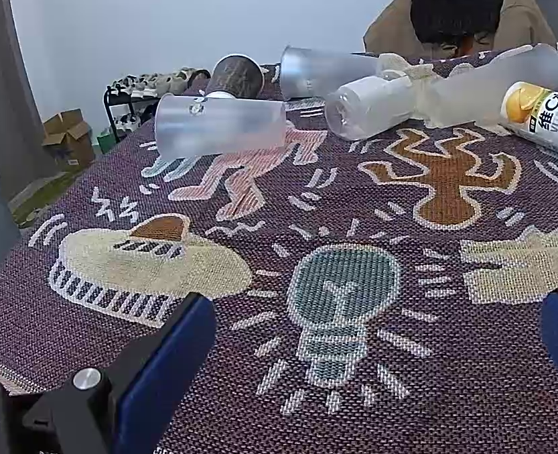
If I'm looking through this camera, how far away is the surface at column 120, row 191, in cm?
48.0 cm
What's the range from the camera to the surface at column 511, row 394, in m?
0.187 m
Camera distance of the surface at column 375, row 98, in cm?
43.9 cm
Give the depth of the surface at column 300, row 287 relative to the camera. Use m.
0.300 m
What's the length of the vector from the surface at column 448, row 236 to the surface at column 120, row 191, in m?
0.376 m
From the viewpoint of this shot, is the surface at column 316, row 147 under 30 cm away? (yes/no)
no
